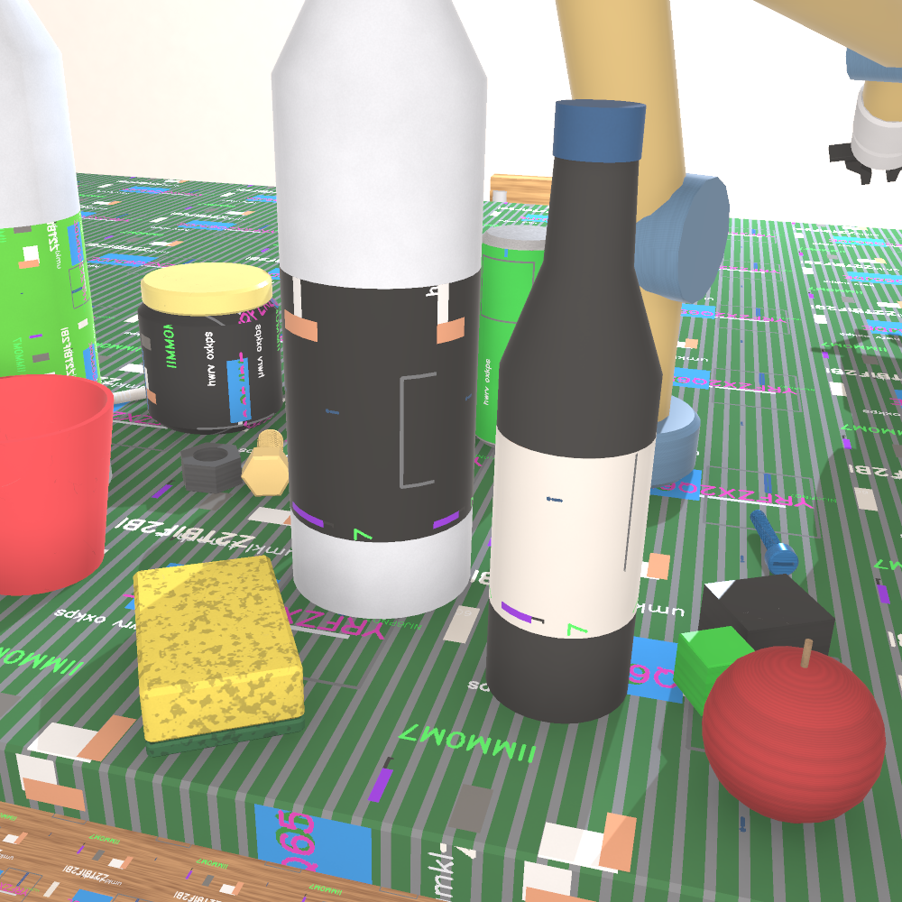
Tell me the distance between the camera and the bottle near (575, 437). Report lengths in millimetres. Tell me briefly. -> Approximately 360 millimetres.
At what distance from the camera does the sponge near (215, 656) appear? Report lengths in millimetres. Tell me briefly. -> 394 millimetres.
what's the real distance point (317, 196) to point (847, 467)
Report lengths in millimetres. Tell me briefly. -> Around 399 millimetres.
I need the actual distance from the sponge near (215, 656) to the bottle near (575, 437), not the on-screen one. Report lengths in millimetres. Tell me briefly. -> ~161 millimetres
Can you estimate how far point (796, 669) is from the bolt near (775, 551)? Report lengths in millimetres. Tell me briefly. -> 172 millimetres
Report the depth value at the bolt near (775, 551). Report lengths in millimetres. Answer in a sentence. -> It's 514 millimetres away.
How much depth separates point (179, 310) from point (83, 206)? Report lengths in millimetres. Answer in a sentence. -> It's 731 millimetres farther away.
